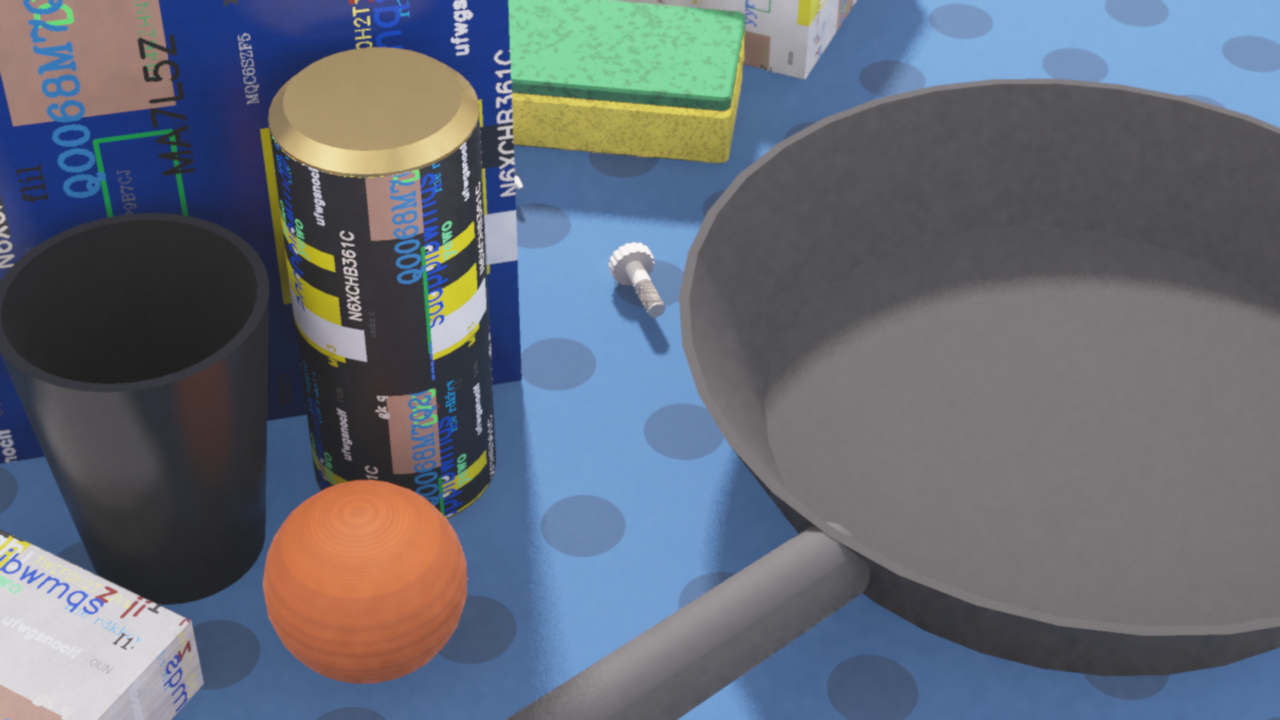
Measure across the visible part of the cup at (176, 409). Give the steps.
Real span ≈ 6.1 cm
Opposite edges: (24, 409), (266, 409)
Span in pixels = 266 − 24 = 242 px
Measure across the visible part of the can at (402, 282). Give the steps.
Real span ≈ 5.1 cm
Opposite edges: (290, 288), (486, 279)
Span in pixels = √((486 − 290)² + (288 − 279)²) = 196 px
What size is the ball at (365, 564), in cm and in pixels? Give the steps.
Real span ≈ 5.2 cm
Opposite edges: (365, 480), (365, 683)
Span in pixels = 683 − 480 = 203 px
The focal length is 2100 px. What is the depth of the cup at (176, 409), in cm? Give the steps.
Distance = focal length × real span / span in pixels = 2100 × 6.1 / 242 = 52.9 cm
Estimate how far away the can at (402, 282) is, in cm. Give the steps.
Distance = focal length × real span / span in pixels = 2100 × 5.1 / 196 = 54.6 cm
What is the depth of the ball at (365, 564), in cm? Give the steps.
Distance = focal length × real span / span in pixels = 2100 × 5.2 / 203 = 53.8 cm
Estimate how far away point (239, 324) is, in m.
0.568
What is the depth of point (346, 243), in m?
0.527
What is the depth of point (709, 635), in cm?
50.4
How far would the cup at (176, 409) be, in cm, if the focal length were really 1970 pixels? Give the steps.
Distance = focal length × real span / span in pixels = 1970 × 6.1 / 242 = 49.7 cm
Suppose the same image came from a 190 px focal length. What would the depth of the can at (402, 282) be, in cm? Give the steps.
Distance = focal length × real span / span in pixels = 190 × 5.1 / 196 = 4.9 cm
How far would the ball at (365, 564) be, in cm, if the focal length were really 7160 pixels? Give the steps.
Distance = focal length × real span / span in pixels = 7160 × 5.2 / 203 = 183.4 cm
